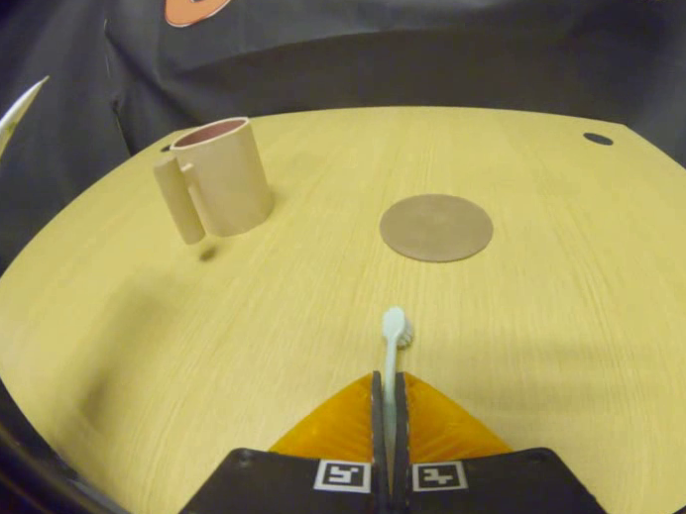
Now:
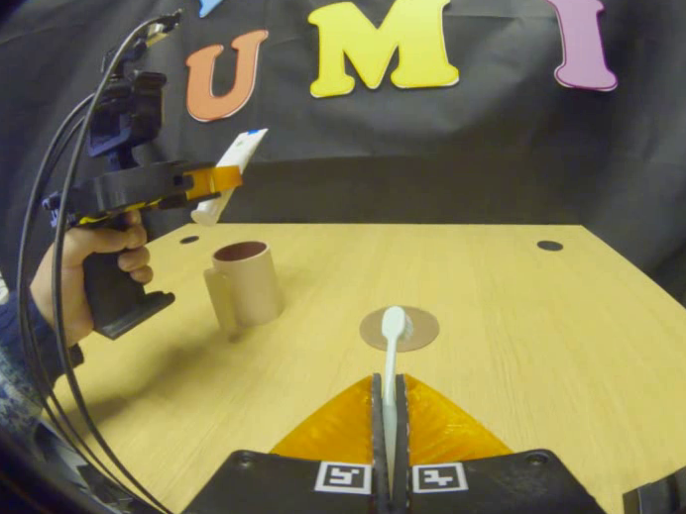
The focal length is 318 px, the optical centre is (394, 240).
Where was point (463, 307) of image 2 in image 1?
[514, 201]
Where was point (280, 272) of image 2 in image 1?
[268, 167]
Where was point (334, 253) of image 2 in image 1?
[340, 141]
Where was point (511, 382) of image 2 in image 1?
[596, 309]
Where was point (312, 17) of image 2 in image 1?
out of view
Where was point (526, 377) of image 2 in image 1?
[613, 303]
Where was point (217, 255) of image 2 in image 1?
[183, 144]
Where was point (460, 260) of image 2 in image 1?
[498, 148]
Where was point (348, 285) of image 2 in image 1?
[360, 175]
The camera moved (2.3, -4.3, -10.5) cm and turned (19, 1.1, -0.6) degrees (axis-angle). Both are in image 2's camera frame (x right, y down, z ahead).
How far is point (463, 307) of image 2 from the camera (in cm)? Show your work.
Match in image 1: (514, 201)
Lens distortion: too large to triangulate
Depth: about 40.5 cm
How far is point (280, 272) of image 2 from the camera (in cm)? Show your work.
Match in image 1: (268, 167)
Lens distortion: too large to triangulate
Depth: about 52.9 cm
